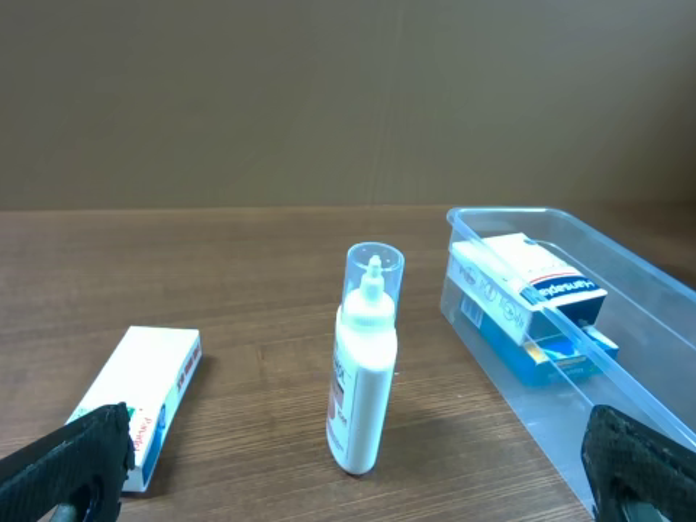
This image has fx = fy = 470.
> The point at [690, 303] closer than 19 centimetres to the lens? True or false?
False
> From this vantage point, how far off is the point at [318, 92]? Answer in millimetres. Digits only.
577
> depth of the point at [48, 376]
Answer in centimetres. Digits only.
33.1
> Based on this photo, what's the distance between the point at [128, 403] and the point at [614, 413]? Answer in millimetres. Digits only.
271
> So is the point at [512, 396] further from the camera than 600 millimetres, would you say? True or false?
False
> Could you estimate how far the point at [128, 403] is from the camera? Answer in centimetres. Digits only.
28.0
